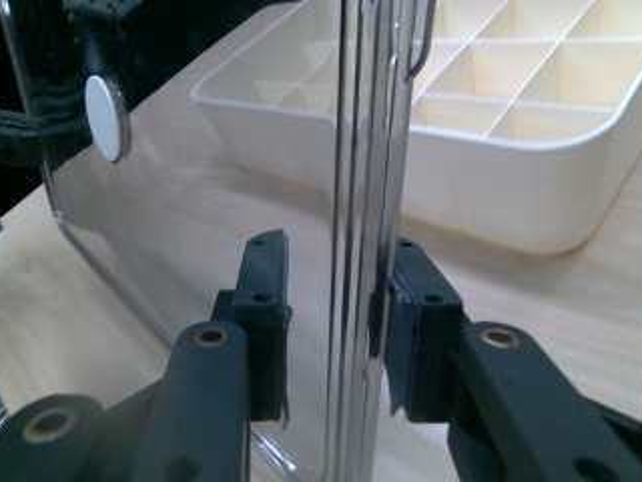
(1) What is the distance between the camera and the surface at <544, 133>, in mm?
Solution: Roughly 242 millimetres
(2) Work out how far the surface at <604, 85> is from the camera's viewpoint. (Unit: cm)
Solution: Roughly 26.9 centimetres
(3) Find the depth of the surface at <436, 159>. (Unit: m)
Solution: Roughly 0.213 metres
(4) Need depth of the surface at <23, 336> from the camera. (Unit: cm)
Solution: Roughly 33.2 centimetres
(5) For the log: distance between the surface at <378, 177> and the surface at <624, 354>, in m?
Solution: Roughly 0.172 metres
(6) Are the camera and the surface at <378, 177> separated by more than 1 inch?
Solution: Yes
